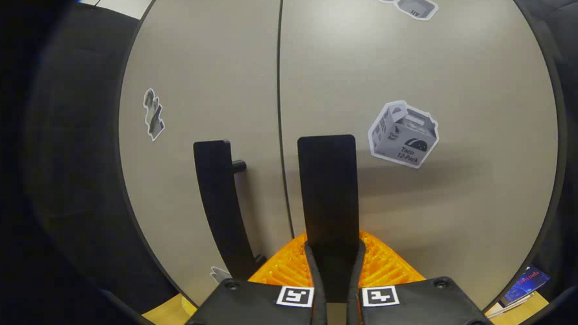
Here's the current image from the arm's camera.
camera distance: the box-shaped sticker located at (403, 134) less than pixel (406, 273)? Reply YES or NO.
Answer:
NO
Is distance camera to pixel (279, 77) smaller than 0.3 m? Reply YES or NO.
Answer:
YES
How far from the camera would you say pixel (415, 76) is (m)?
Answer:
0.110 m
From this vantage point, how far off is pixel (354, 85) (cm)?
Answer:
12.4 cm
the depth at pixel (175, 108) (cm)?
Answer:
17.4 cm
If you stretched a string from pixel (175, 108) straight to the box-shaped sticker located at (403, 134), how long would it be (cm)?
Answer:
19.8 cm
